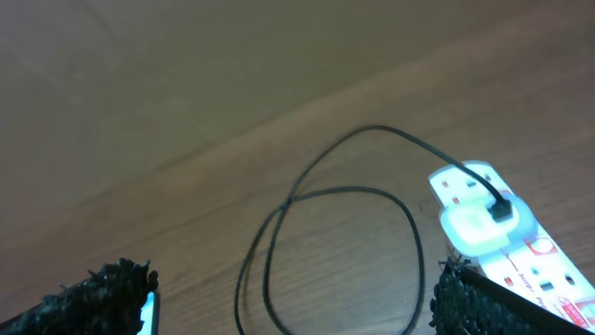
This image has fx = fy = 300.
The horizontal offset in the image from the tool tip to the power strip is 7.8 inches to the right.
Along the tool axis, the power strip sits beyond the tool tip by 4.8 inches.
